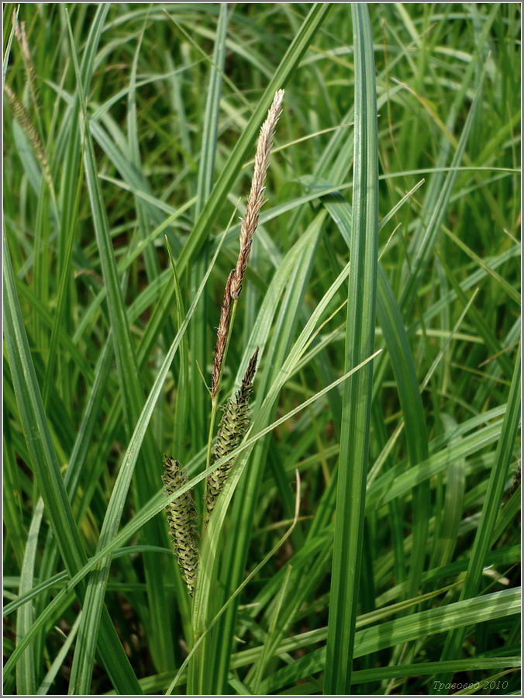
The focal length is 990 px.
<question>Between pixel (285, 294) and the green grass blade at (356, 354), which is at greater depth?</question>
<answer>Pixel (285, 294)</answer>
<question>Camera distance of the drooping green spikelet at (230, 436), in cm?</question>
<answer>21.5 cm</answer>
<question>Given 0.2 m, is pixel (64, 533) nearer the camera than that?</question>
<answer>No</answer>
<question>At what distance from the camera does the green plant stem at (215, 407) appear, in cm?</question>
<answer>21.9 cm</answer>
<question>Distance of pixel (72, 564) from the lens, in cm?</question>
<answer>24.5 cm</answer>
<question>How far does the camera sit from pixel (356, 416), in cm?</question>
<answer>23.5 cm</answer>
